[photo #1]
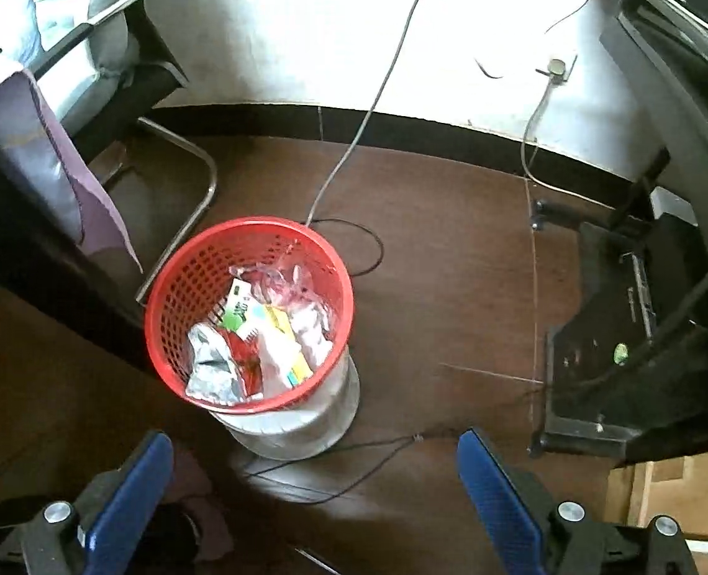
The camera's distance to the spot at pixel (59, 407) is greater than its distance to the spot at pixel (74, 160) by 47.1 cm.
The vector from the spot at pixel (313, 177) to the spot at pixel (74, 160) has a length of 79.3 cm.
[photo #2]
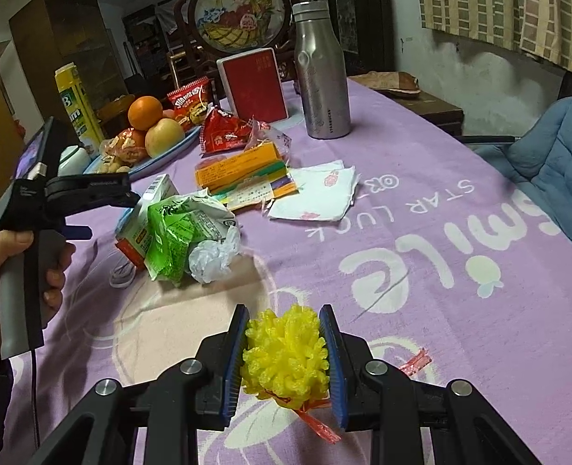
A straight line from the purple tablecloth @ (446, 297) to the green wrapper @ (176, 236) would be 21.9 cm long.
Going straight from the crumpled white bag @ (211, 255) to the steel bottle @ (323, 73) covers 29.8 cm.
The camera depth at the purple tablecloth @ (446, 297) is 18.7 cm.
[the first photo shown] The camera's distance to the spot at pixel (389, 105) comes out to 91.9 cm.
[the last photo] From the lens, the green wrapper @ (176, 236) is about 22.5 cm away.
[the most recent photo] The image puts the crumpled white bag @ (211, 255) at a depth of 21.4 cm.
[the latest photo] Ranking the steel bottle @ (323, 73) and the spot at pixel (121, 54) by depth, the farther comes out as the spot at pixel (121, 54).
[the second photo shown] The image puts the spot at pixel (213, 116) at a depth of 43.6 cm.
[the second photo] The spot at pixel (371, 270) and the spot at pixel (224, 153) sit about 32.9 cm from each other.
